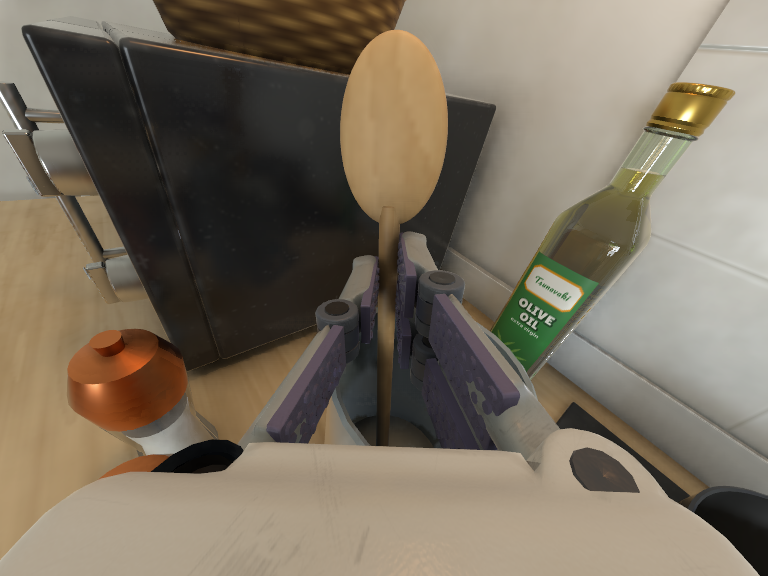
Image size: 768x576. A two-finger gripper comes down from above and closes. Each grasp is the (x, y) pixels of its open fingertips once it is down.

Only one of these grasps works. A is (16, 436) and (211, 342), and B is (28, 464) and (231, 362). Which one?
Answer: A

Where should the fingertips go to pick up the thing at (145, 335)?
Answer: [[44, 390], [208, 371]]

